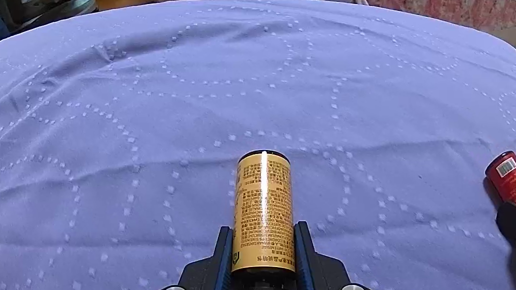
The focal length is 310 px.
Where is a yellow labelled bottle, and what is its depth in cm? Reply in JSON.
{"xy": [262, 260], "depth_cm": 9.7}
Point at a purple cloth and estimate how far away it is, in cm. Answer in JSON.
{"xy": [68, 172], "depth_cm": 14.5}
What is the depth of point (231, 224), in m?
0.131
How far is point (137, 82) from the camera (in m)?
0.197
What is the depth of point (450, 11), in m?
0.647
